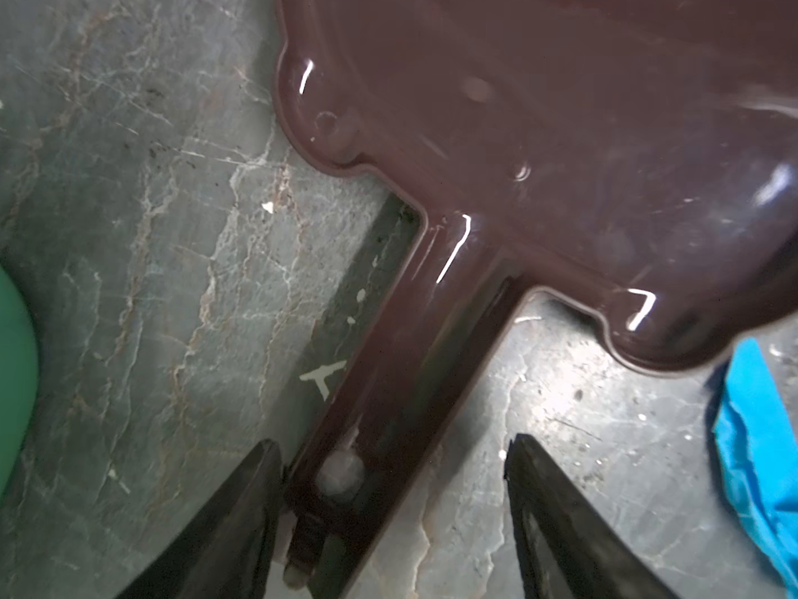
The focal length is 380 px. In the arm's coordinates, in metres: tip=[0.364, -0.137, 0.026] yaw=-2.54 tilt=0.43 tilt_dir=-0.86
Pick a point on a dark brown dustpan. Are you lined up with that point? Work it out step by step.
Dark brown dustpan: pixel (649, 130)
Spot straight below the gripper: (394, 443)
Offset right in the image: about 0.067 m
Offset up in the image: about 0.080 m
Image right, in the arm's axes = (cos(yaw), sin(yaw)) = (cos(-2.54), sin(-2.54)) = (-0.824, -0.566)
Image up, in the arm's axes = (-sin(yaw), cos(yaw)) = (0.566, -0.824)
Move = offset right * image right + offset up * image up = 0.067 * (-0.824, -0.566) + 0.080 * (0.566, -0.824) = (-0.010, -0.104) m
Goal = tip + move = (0.364, -0.137) + (-0.010, -0.104) = (0.354, -0.241) m
Length of the move = sqrt((-0.010)^2 + (-0.104)^2) = 0.104 m
Lined up (within 0.02 m)? 0.104 >= 0.02, so no
